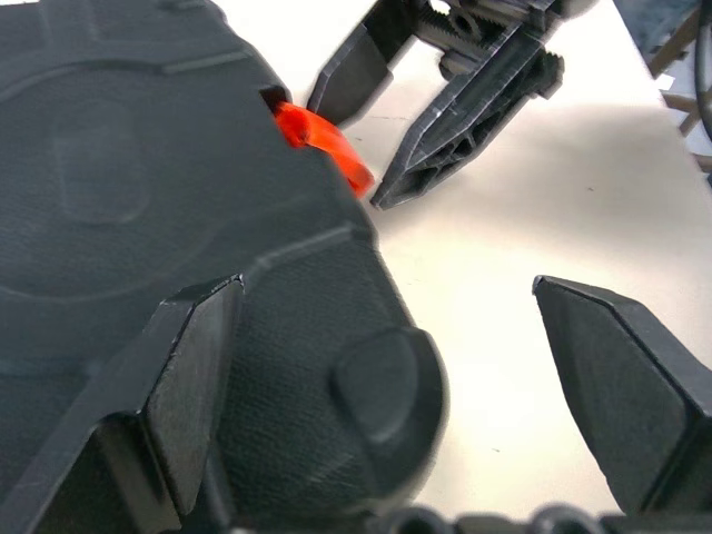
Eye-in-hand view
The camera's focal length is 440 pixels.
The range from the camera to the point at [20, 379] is 9.6 centimeters.
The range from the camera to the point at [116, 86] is 15.2 centimeters.
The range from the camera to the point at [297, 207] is 13.0 centimeters.
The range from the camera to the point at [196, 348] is 7.5 centimeters.
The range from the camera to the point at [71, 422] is 5.7 centimeters.
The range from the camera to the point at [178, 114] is 14.8 centimeters.
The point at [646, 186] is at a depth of 20.7 centimeters.
